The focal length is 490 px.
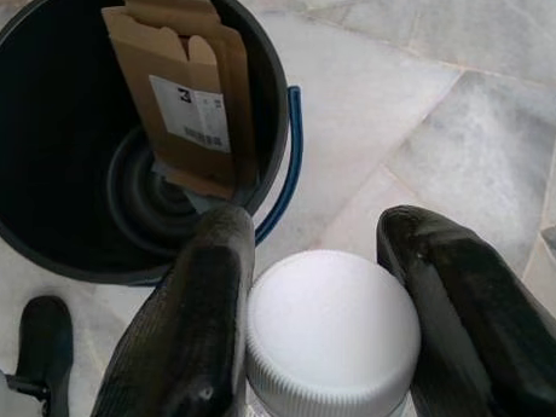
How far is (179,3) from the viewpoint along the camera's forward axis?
1.440ft

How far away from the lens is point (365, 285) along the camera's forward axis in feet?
0.266

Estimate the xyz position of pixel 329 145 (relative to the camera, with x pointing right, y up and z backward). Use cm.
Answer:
(7.2, 9.1, -70.8)

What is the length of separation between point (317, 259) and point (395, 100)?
676mm

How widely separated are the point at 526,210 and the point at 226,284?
0.730 m

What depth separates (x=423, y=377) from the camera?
0.081 meters

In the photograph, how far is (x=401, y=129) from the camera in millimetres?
715

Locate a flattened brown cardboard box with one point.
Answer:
[178, 93]

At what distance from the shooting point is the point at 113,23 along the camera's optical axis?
472 millimetres

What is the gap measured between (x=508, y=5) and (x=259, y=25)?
1.604ft

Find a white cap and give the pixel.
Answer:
(331, 343)

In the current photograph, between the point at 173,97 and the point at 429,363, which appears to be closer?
the point at 429,363

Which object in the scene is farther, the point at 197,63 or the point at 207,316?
the point at 197,63

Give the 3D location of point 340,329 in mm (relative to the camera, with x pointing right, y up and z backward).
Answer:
(9, -18, -76)

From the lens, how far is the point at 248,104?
0.506 m

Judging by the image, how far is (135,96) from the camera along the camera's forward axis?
559 millimetres

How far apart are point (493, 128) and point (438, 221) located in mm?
703

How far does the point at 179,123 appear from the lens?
566 millimetres
